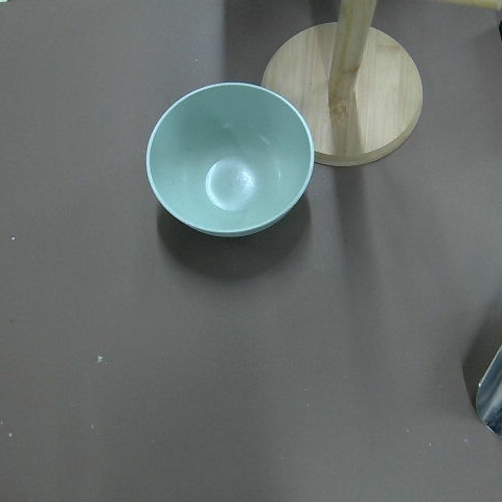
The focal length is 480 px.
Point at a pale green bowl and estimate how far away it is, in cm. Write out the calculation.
Pixel: (230, 154)
Opposite edges: (158, 122), (301, 194)
Size in the image = √((301 − 158)² + (194 − 122)²) = 160 px
Physical size ≈ 13.2 cm
Distance = focal length × physical size ÷ size in the image = 480 × 13.2 ÷ 160 = 39.6 cm
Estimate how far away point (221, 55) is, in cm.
47.8
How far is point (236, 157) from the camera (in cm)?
43.2
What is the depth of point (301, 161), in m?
0.394
